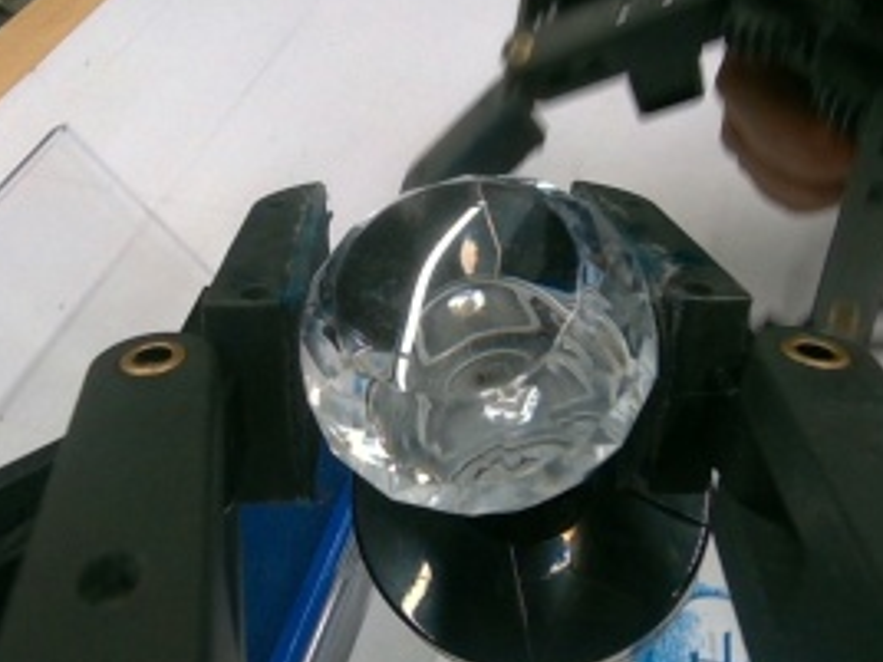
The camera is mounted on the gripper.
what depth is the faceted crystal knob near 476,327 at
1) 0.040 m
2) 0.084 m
2)

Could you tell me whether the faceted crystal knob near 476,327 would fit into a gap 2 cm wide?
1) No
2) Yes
1)

